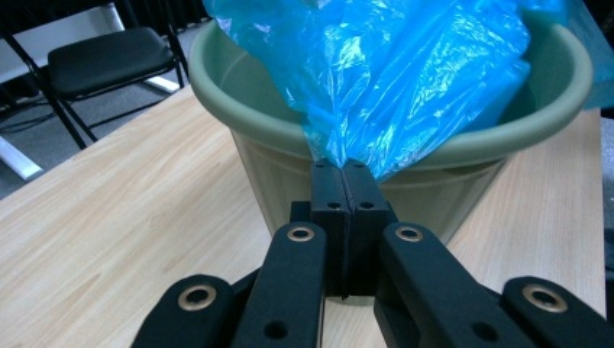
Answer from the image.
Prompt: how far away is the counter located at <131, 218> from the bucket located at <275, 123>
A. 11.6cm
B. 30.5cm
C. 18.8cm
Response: B

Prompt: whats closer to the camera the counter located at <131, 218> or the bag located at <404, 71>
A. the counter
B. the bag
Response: B

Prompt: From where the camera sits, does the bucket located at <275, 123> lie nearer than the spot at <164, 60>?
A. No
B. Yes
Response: B

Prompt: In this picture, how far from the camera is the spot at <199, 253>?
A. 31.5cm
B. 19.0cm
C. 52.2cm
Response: A

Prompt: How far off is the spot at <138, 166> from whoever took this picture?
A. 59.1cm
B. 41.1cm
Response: B

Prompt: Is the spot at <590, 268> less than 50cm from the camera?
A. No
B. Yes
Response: B

